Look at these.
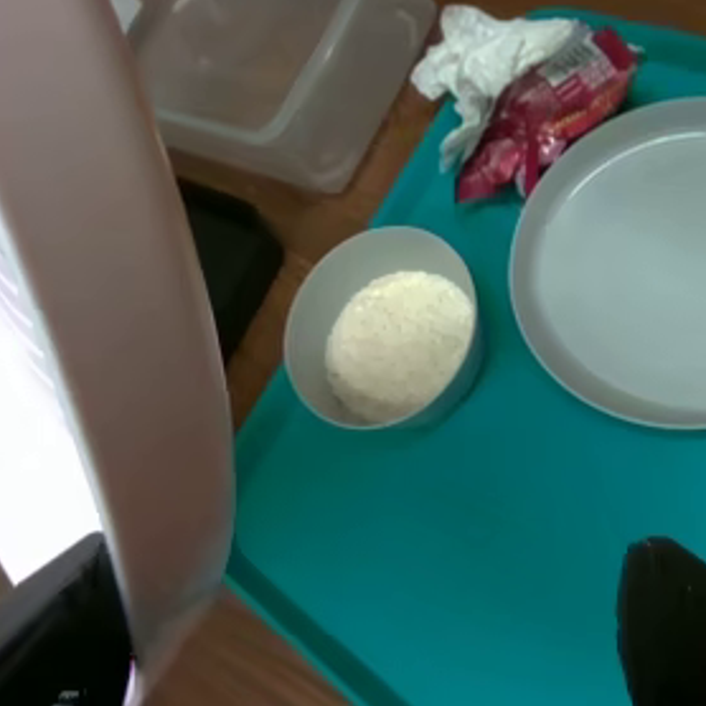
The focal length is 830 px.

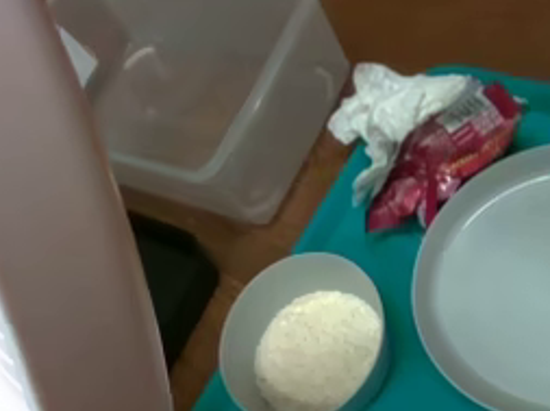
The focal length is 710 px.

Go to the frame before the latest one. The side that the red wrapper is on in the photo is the right.
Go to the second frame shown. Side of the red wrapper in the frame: right.
